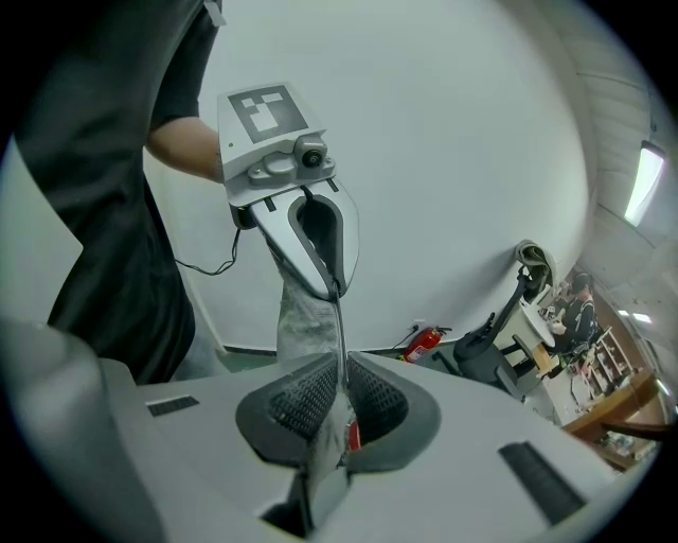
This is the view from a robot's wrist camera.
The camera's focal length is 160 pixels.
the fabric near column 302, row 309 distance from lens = 5.2 inches
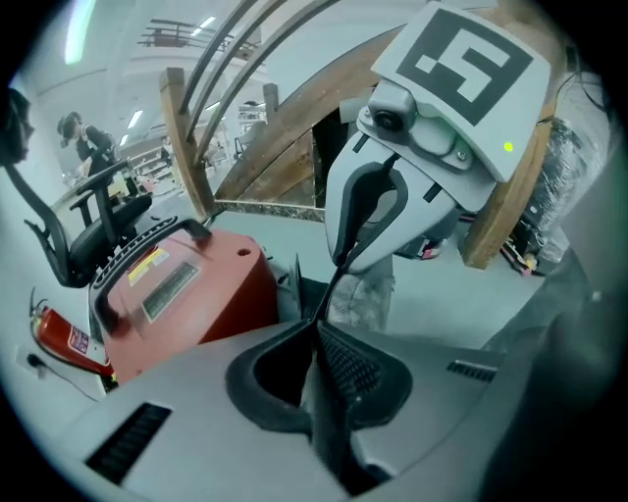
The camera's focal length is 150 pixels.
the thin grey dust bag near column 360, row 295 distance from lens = 5.0 inches
